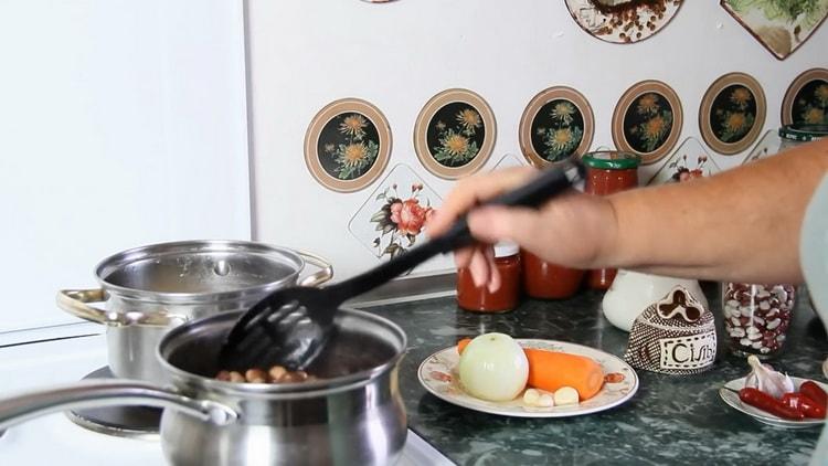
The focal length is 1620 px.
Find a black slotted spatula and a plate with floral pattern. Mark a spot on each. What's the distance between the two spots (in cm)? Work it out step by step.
Black slotted spatula: at (316, 309), depth ≈ 135.7 cm
Plate with floral pattern: at (603, 401), depth ≈ 152.6 cm
Gap across the image ≈ 27.6 cm
Depth gap = 152.6 - 135.7 = 16.9 cm
Distance = √(gap across the image² + depth gap²) = √(27.6² + 16.9²) = 32.4 cm
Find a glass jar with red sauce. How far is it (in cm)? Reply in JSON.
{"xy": [605, 184], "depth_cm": 186.0}
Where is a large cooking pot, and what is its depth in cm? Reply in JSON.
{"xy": [179, 292], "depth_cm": 156.3}
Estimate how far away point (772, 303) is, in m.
1.681
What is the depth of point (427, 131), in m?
1.800
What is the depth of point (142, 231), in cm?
165.4
